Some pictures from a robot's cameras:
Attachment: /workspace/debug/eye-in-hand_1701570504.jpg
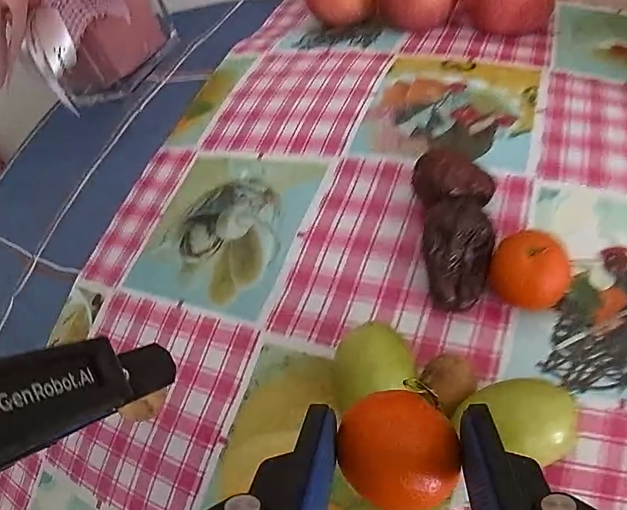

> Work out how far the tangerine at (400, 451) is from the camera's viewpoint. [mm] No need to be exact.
About 110 mm.
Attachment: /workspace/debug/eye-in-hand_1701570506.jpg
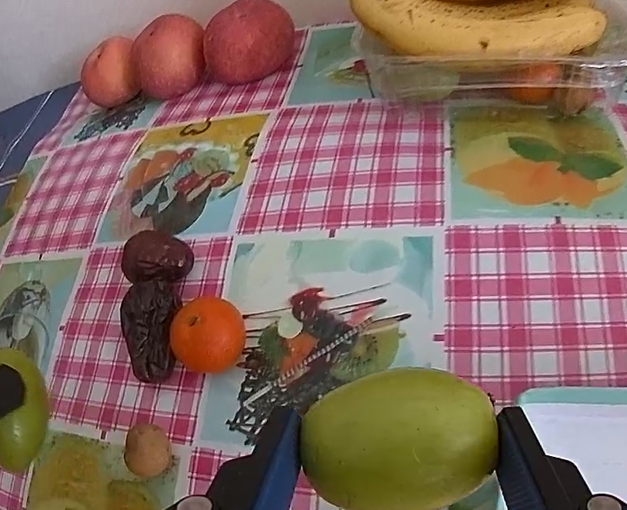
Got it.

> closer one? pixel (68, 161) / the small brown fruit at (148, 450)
The closer one is the small brown fruit at (148, 450).
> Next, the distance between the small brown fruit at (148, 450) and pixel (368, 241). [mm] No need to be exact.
158 mm or so.
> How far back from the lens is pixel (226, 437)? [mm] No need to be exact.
It's 220 mm away.
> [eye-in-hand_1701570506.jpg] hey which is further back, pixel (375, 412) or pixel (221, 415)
Pixel (221, 415).
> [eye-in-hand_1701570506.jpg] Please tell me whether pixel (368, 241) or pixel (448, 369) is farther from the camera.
Pixel (368, 241) is the more distant one.
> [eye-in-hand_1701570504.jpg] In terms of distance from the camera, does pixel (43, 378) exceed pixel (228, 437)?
No
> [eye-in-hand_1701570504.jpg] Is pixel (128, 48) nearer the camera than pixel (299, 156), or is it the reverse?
Pixel (299, 156) is the nearer one.
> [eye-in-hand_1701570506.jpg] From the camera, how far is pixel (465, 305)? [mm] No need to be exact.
It's roughly 223 mm from the lens.
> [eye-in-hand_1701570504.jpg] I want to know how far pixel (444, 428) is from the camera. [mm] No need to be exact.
I'd say 113 mm.
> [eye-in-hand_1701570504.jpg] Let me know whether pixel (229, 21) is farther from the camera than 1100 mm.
No
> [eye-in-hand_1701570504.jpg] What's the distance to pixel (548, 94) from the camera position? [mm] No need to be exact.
Around 287 mm.
